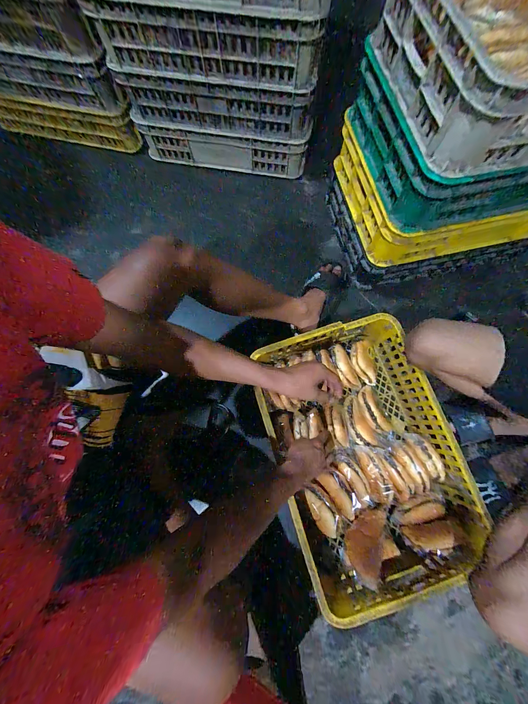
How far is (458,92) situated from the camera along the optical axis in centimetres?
37.8

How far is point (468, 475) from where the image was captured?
58.4 centimetres

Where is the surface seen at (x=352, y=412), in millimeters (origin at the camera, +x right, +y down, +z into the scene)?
(248, 168, 691)

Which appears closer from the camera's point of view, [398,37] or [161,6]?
[398,37]

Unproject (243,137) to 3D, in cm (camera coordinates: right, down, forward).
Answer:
(-7.2, -76.1, 87.8)

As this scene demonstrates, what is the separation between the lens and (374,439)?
0.681 metres

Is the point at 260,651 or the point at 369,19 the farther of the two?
the point at 369,19

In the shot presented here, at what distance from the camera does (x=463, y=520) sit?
1.935ft

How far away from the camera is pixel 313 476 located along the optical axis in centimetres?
63.5

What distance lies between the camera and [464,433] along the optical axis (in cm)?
68.6

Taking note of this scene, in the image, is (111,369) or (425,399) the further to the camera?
(425,399)

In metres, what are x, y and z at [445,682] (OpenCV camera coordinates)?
(0.435, 0.792, 0.594)

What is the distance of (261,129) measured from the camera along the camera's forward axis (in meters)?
0.845

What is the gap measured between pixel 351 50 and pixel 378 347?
0.738 metres

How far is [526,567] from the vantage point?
485 millimetres

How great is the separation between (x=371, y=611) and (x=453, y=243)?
891mm

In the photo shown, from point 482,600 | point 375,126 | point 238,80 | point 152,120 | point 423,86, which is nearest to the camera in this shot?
point 423,86

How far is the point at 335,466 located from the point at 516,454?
447 mm

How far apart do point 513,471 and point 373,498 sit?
13.92 inches

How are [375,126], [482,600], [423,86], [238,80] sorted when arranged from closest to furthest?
[423,86] → [482,600] → [375,126] → [238,80]

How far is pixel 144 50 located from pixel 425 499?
145.8 cm

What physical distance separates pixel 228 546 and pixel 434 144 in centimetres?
83.8

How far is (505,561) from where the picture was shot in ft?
1.670
